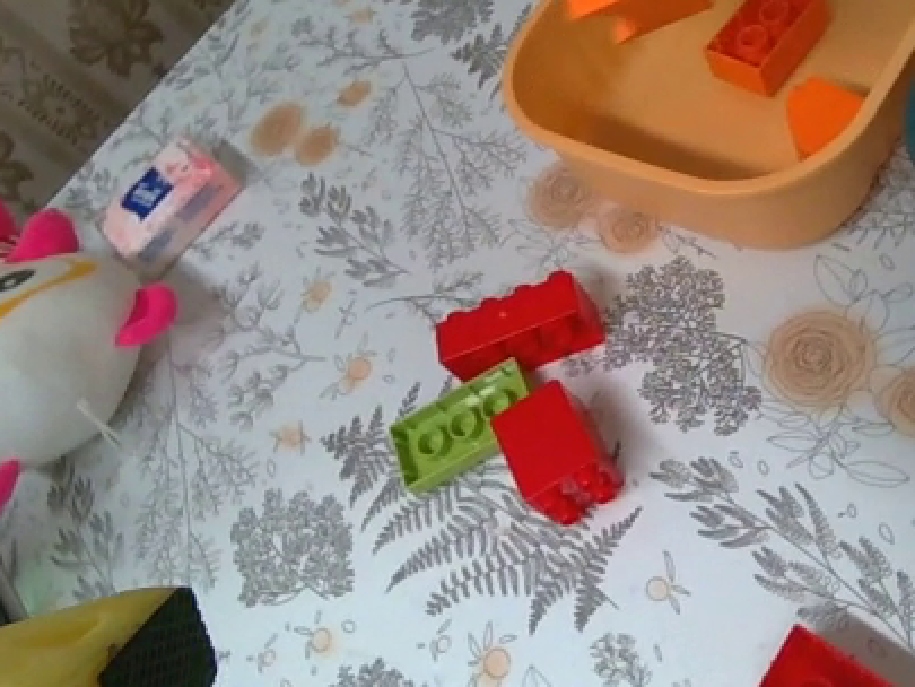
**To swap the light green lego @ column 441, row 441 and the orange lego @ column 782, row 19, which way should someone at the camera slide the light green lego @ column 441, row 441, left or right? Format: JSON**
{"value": "right"}

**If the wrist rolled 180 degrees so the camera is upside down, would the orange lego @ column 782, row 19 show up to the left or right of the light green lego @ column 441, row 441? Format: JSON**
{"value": "left"}

